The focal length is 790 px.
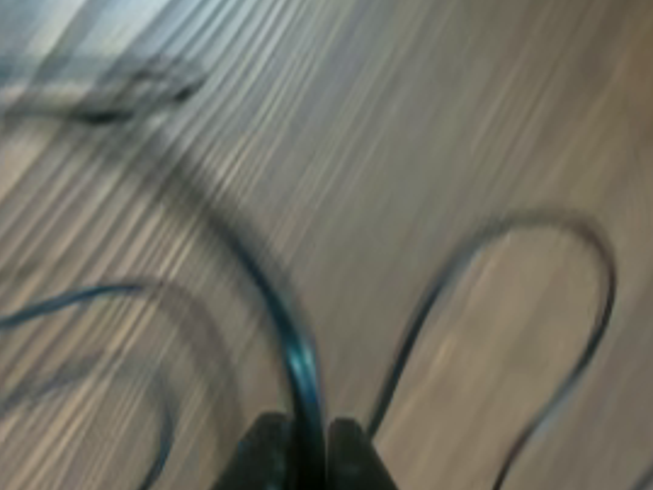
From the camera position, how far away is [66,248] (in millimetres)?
271

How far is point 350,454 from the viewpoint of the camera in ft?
0.273

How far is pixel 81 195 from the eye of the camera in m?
0.268

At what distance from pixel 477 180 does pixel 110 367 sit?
16.9 centimetres

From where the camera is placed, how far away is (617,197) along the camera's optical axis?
384mm

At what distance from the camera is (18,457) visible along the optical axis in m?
0.285

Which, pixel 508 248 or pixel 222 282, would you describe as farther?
pixel 508 248

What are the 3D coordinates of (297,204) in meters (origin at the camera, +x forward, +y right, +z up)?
(0.306, -0.011, 0.016)

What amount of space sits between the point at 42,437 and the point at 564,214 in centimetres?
24.4

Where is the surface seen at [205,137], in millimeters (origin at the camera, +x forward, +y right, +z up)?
(282, -44, 39)

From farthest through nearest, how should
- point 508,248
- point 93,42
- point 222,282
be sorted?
1. point 508,248
2. point 222,282
3. point 93,42

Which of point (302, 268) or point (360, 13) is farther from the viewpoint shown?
point (302, 268)

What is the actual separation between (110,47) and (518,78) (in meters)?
0.174

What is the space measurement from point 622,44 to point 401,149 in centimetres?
12.4

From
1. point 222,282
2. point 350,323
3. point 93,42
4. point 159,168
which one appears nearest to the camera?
point 93,42

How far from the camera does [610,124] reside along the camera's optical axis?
14.49 inches

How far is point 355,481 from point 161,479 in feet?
0.839

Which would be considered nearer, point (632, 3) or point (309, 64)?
point (309, 64)

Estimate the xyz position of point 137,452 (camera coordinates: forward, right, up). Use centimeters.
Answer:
(30.6, -7.2, -7.8)

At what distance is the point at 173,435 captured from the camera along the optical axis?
0.311 m

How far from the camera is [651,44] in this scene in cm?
36.6

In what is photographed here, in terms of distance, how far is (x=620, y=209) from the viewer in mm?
386

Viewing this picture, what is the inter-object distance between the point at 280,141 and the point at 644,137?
19.3 centimetres
